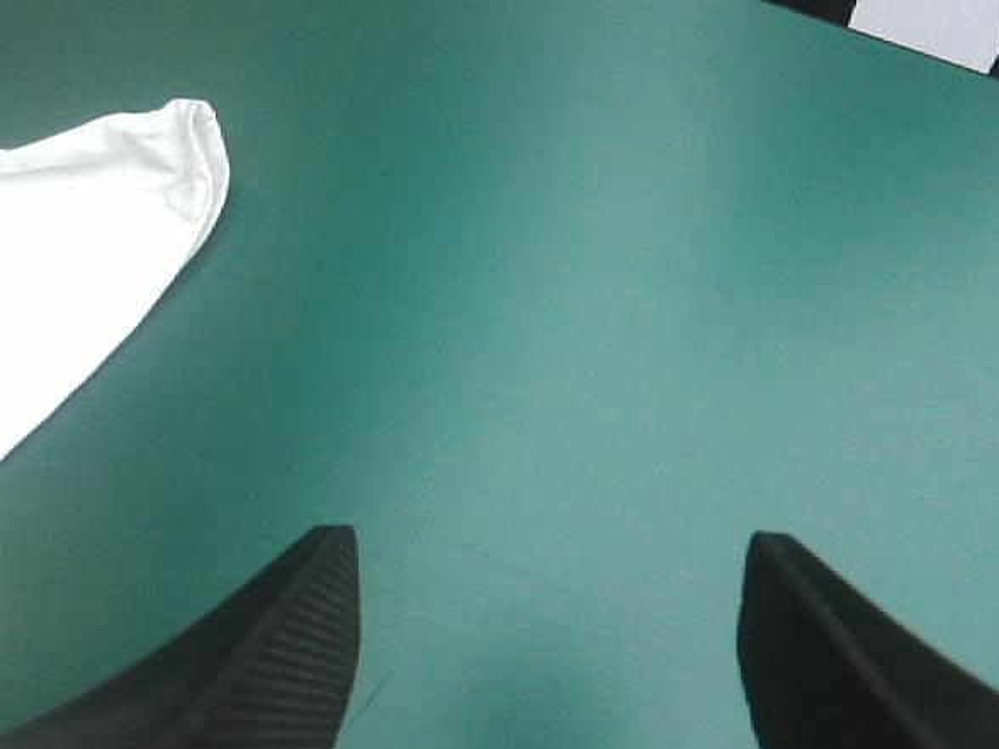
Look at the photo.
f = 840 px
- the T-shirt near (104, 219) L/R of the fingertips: left
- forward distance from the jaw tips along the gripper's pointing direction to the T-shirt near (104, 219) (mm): 291
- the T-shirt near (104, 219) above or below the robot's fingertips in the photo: above
